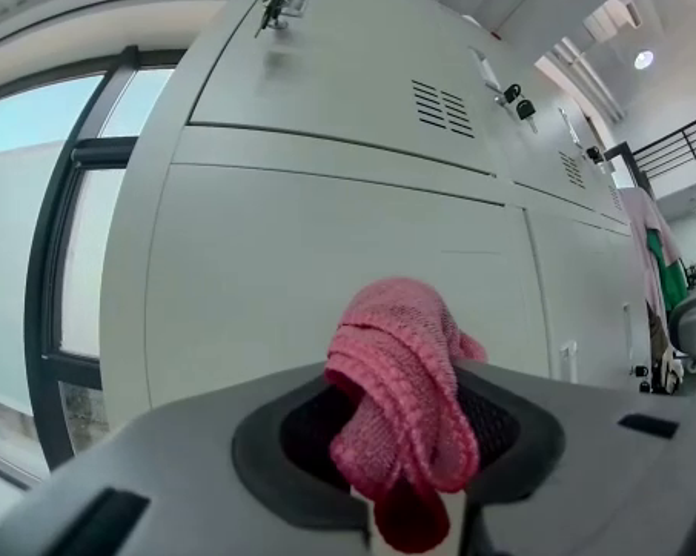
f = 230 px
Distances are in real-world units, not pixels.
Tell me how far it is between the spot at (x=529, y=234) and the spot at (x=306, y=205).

21.1 centimeters

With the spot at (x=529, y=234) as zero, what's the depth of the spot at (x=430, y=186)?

-2.6 centimeters

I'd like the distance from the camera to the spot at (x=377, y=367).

7.0 centimeters

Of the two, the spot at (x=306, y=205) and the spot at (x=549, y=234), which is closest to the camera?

the spot at (x=306, y=205)

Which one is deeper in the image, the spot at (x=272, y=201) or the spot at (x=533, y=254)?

the spot at (x=533, y=254)

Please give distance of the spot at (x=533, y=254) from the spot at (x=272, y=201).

23.3 centimeters

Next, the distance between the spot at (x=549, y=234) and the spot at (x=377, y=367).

25.6 centimeters

